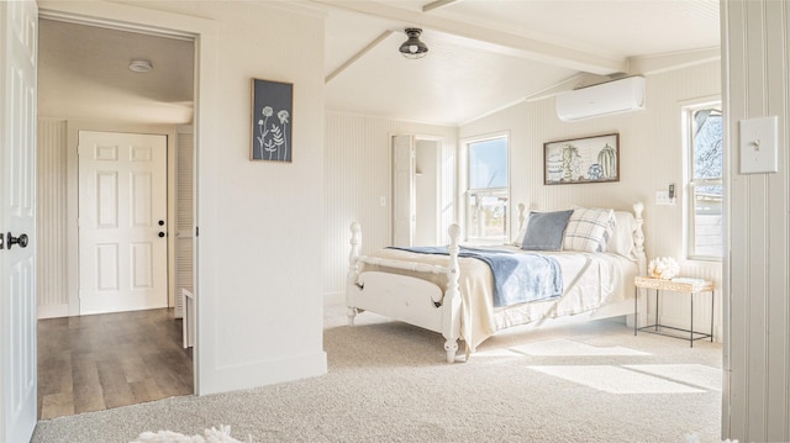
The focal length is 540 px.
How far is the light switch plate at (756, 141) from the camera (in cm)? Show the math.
Edges: (758, 117), (758, 173)
Real size ≈ 12.5 cm
Size in pixels = 173 − 117 = 56 px
Depth = focal length × real size / size in pixels = 540 × 12.5 / 56 = 120.5 cm
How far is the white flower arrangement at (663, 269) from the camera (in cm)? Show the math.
Edges: (647, 268), (680, 268)
Real size ≈ 26.2 cm
Size in pixels = 680 − 647 = 33 px
Depth = focal length × real size / size in pixels = 540 × 26.2 / 33 = 428.7 cm
